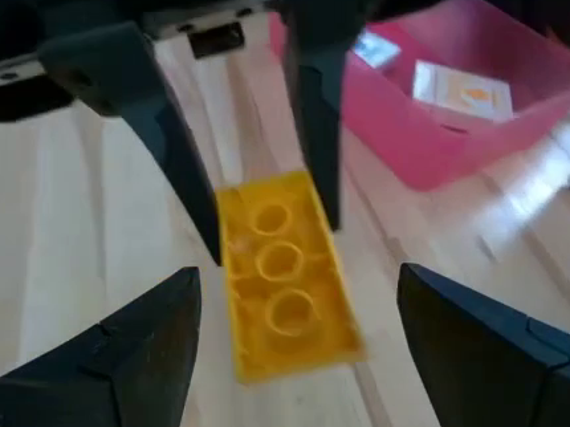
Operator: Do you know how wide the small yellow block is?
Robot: 3.1 cm.
